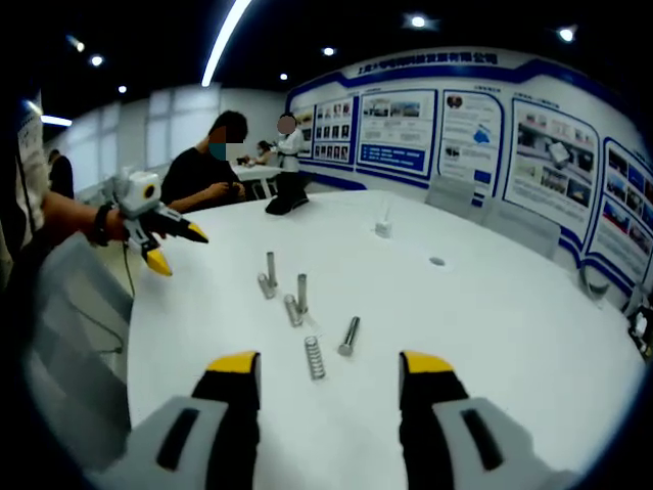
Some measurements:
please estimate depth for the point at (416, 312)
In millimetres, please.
292 millimetres
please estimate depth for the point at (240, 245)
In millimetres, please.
468 millimetres
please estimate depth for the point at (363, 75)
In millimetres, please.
2342 millimetres
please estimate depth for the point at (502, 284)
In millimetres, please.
360 millimetres
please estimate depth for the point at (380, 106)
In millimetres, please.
2294 millimetres
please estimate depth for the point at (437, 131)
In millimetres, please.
1806 millimetres
